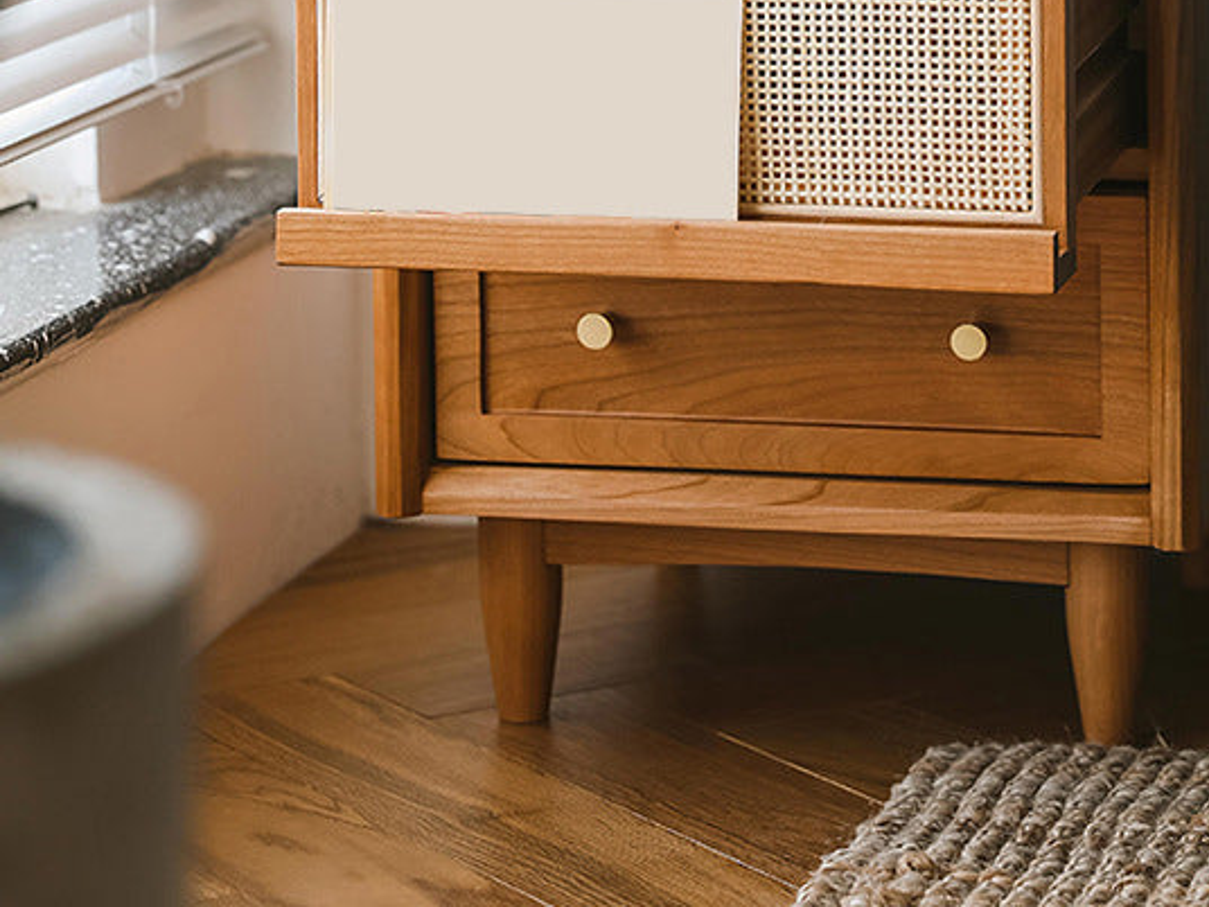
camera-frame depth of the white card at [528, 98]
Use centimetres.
184.5 centimetres
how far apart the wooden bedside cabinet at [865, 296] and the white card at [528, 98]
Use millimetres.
219 millimetres
